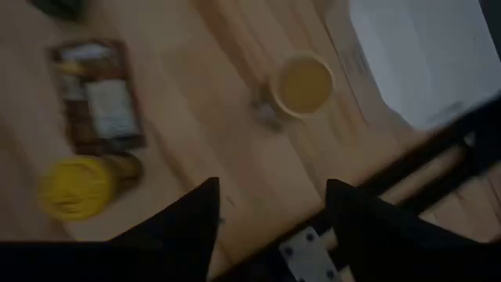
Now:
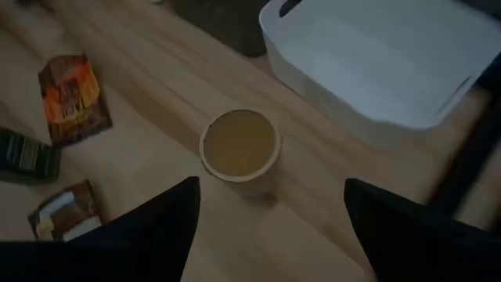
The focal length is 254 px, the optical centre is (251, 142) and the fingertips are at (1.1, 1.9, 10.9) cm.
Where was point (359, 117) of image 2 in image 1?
[380, 100]
